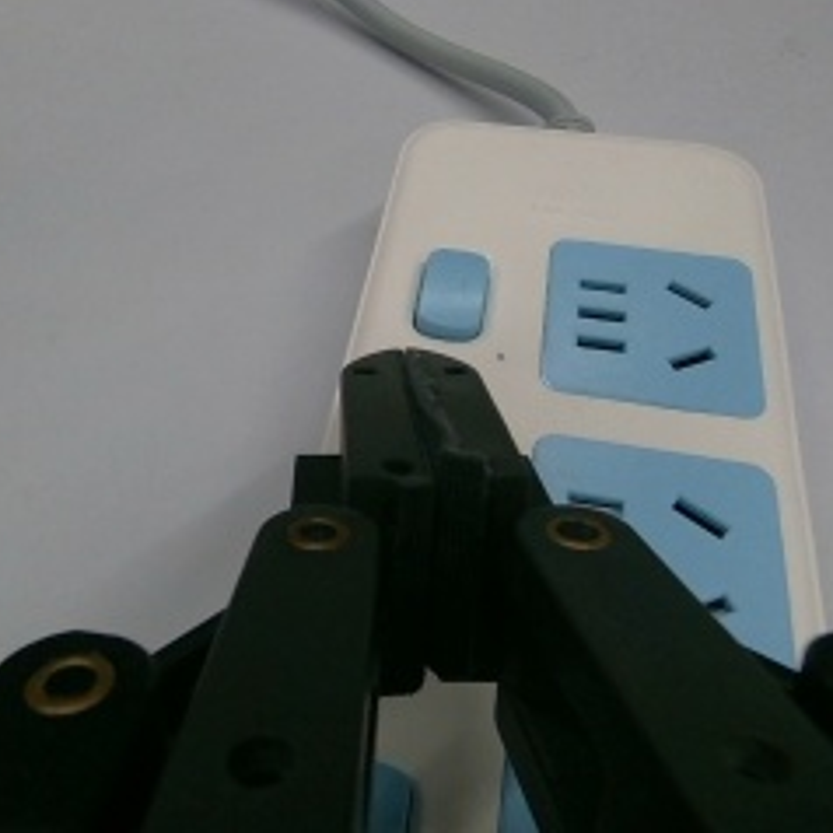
the blue switch at (x=453, y=295) grip opening ... 1.1 centimetres
the blue switch at (x=453, y=295) → the strip at (x=586, y=204) length ... 3.6 centimetres
viewer distance to the blue switch at (x=453, y=295) ... 12.9 centimetres
